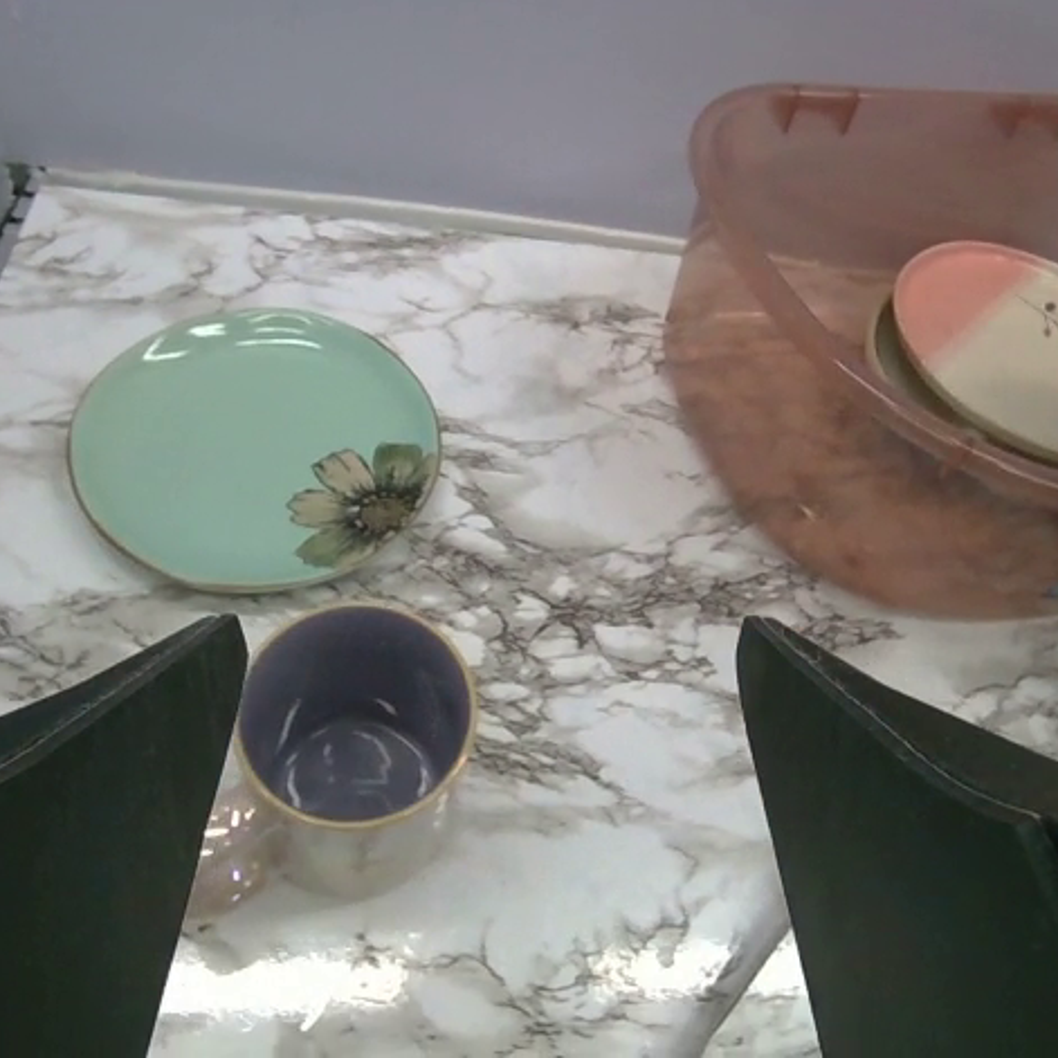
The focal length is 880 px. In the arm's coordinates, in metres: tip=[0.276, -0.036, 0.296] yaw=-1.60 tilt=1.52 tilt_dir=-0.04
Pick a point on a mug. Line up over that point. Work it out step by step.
Mug: at (353, 742)
Spot straight below the gripper: (400, 964)
Offset right in the image ≈ -0.029 m
Offset up in the image ≈ 0.081 m
Image right, in the arm's axes = (cos(yaw), sin(yaw)) = (cos(-1.60), sin(-1.60)) = (-0.029, -1.000)
Image up, in the arm's axes = (-sin(yaw), cos(yaw)) = (1.000, -0.029)
Move = offset right × image right + offset up × image up = -0.029 × (-0.029, -1.000) + 0.081 × (1.000, -0.029) = (0.082, 0.027) m
New position = tip + move = (0.276, -0.036) + (0.082, 0.027) = (0.358, -0.009) m
Length of the move = √(0.082² + 0.027²) = 0.086 m
Lined up already (within 0.02 m)? 0.086 ≥ 0.02, so no
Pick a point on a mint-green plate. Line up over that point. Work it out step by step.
Mint-green plate: at (254, 450)
Spot straight below the gripper: (400, 964)
Offset right in the image ≈ -0.105 m
Offset up in the image ≈ 0.260 m
Image right, in the arm's axes = (cos(yaw), sin(yaw)) = (cos(-1.60), sin(-1.60)) = (-0.029, -1.000)
Image up, in the arm's axes = (-sin(yaw), cos(yaw)) = (1.000, -0.029)
Move = offset right × image right + offset up × image up = -0.105 × (-0.029, -1.000) + 0.260 × (1.000, -0.029) = (0.263, 0.097) m
New position = tip + move = (0.276, -0.036) + (0.263, 0.097) = (0.539, 0.061) m
Length of the move = √(0.263² + 0.097²) = 0.280 m
Lined up already (within 0.02 m)? 0.280 ≥ 0.02, so no
